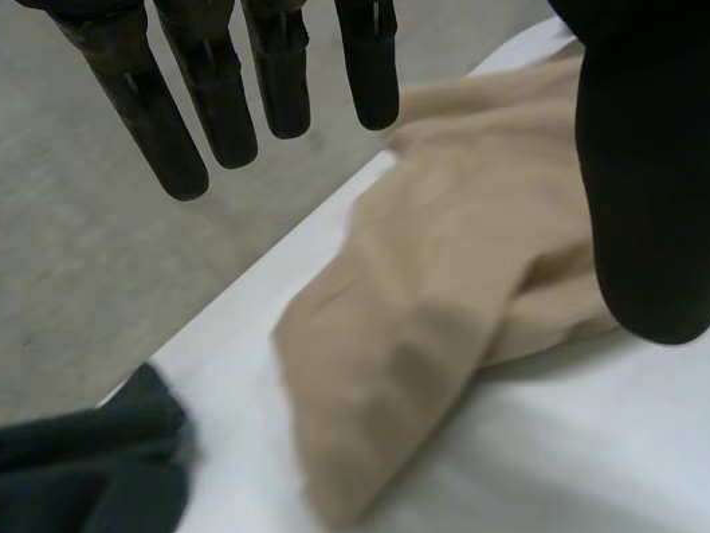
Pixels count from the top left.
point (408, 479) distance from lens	225 mm
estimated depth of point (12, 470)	285 mm
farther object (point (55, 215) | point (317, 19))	point (317, 19)
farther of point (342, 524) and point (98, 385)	point (98, 385)
